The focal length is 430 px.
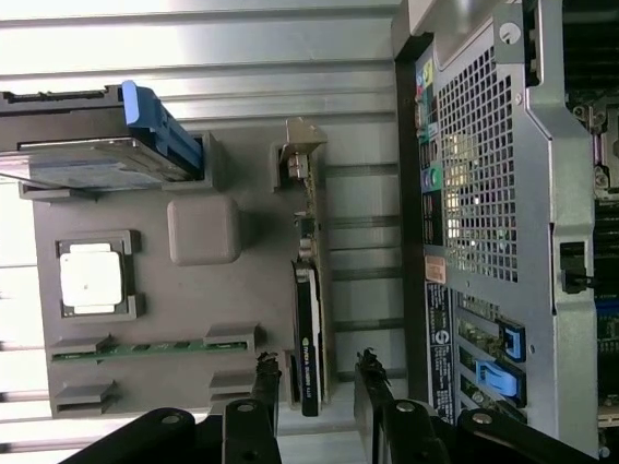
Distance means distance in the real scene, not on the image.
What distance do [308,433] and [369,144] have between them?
230 millimetres

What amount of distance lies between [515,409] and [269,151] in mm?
229

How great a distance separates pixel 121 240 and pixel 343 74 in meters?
0.206

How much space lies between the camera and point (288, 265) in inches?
12.83

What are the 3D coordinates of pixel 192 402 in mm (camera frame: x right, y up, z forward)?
(-88, -129, 318)

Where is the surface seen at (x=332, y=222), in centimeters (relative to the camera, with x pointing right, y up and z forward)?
(1.7, 0.7, 33.2)

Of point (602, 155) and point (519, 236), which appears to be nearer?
point (519, 236)

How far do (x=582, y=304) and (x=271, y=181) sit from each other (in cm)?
21.7

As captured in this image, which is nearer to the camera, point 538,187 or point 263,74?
point 538,187

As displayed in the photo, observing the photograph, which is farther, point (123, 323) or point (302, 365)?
point (123, 323)

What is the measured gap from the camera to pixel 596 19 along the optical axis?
31.5cm

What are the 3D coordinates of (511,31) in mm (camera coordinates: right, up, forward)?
(83, 82, 179)

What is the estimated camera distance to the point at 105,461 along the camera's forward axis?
77 millimetres

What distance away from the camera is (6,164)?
194mm

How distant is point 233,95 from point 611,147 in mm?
282

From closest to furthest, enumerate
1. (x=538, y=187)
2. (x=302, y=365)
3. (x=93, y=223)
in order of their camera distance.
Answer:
1. (x=538, y=187)
2. (x=302, y=365)
3. (x=93, y=223)

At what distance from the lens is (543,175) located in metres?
0.170

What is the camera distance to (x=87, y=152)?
0.590 feet

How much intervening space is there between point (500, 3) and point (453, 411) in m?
0.266

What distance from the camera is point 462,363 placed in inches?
12.05

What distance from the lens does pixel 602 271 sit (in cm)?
32.2

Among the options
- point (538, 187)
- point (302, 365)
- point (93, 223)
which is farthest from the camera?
point (93, 223)

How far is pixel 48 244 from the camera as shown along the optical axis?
312 mm
